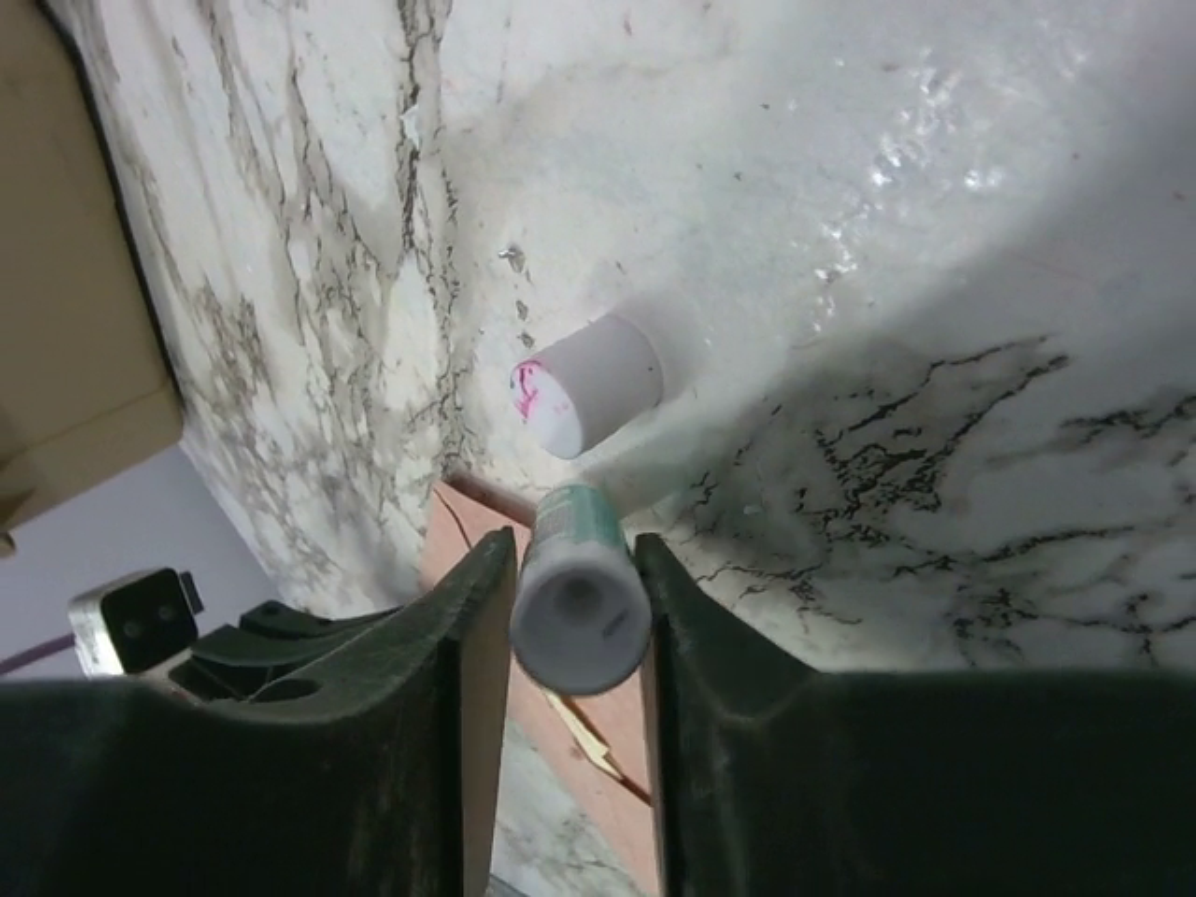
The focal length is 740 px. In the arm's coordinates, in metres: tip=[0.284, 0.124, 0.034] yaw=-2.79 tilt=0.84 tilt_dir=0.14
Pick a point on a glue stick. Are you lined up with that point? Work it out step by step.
Glue stick: pixel (583, 615)
Going straight down, the gripper lands at: (648, 500)
Gap right in the picture ~ 0.028 m (measured in the arm's xy plane; from this camera angle, the point appears left of the landing spot)
Gap up in the picture ~ 0.023 m (measured in the arm's xy plane; from this camera angle, the point appears below the landing spot)
Picture right, in the arm's axes = (cos(yaw), sin(yaw)) = (cos(-2.79), sin(-2.79)) = (-0.939, -0.344)
Picture up, in the arm's axes = (-sin(yaw), cos(yaw)) = (0.344, -0.939)
Move = gap right * picture right + gap up * picture up = 0.028 * (-0.939, -0.344) + 0.023 * (0.344, -0.939) = (-0.018, -0.031) m
New position = tip + move = (0.284, 0.124) + (-0.018, -0.031) = (0.266, 0.093) m
Distance to move = sqrt((-0.018)**2 + (-0.031)**2) = 0.036 m
Lined up (within 0.02 m)? 0.036 >= 0.02, so no
